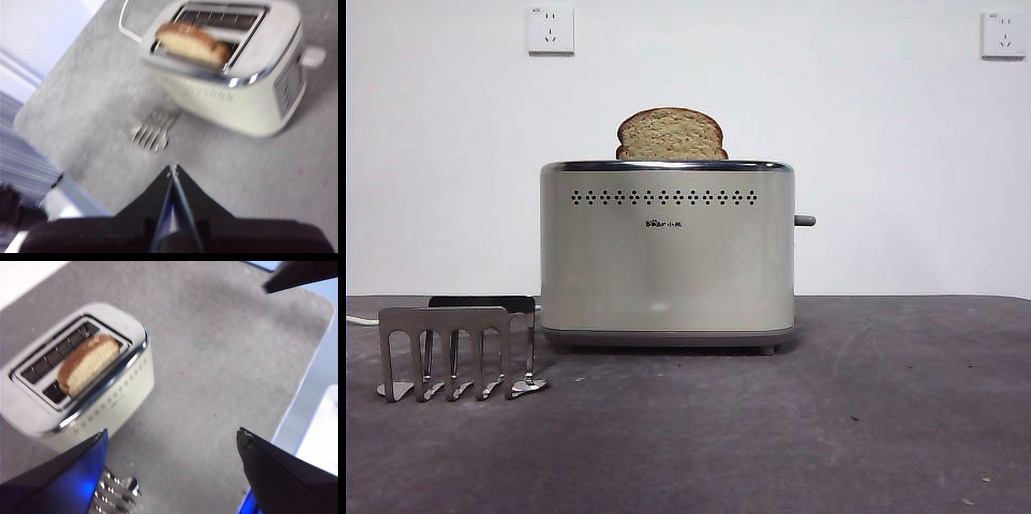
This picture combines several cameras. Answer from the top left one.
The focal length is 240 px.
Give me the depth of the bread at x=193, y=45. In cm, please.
31.6 centimeters

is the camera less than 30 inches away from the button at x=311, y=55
yes

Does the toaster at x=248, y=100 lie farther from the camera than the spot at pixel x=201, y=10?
no

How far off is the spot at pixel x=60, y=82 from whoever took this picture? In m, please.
0.846 meters

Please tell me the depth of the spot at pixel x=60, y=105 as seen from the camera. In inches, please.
30.7 inches

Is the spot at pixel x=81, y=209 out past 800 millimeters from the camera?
no

